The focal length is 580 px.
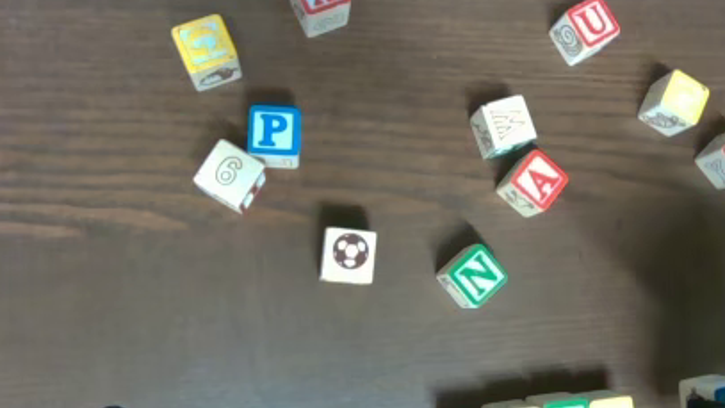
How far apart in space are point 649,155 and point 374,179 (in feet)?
0.66

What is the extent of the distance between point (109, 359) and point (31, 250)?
0.08m

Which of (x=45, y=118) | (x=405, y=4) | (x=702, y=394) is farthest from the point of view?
(x=405, y=4)

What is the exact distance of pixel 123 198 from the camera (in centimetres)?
36.4

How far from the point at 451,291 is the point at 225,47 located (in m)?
0.20

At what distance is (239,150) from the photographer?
13.59 inches

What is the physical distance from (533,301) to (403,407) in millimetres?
110

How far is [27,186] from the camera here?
0.36m

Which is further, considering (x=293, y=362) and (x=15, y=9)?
(x=15, y=9)

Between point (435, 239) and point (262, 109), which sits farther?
point (435, 239)

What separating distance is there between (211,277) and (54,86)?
0.15 m

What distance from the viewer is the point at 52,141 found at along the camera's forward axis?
1.201 feet

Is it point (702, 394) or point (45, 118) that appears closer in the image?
point (702, 394)

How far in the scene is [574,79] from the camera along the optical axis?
410mm

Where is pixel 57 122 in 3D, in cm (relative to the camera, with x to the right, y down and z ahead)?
(-18.3, -4.9, 36.9)

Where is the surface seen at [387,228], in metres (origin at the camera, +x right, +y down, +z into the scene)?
(0.017, 0.016, 0.377)

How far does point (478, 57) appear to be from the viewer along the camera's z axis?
1.330ft

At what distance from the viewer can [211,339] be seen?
0.35 metres

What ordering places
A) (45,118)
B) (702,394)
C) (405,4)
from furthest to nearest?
(405,4), (45,118), (702,394)

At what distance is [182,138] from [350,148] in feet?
0.34

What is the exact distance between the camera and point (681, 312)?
0.39 meters

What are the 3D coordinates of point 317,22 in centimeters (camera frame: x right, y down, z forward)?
(-2.7, -11.5, 37.9)

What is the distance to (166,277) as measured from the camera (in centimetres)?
35.8
